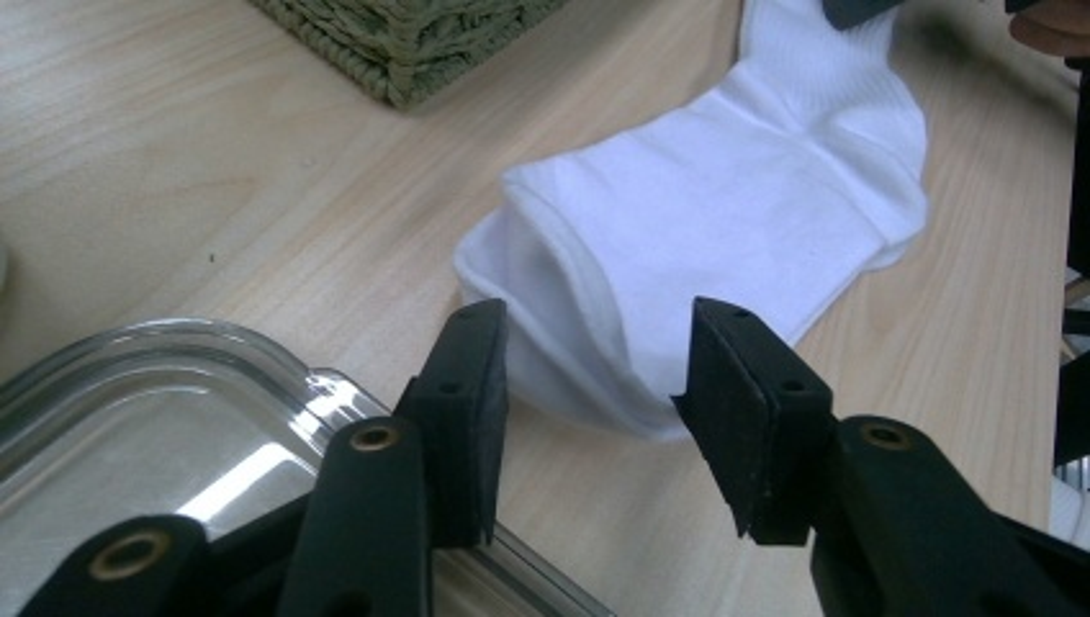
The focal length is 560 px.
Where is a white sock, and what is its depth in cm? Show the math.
Pixel: (736, 204)
Endpoints: (647, 124), (798, 338)
Span in pixels = √((798 - 647)² + (338 - 124)²) = 262 px
Physical span ≈ 8.4 cm
Depth = focal length · physical span / span in pixels = 560 · 8.4 / 262 = 18.0 cm
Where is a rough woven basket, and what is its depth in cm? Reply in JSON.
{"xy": [402, 44], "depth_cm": 14.1}
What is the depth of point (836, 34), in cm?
24.5
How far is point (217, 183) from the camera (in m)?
0.14
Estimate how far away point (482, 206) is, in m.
0.16
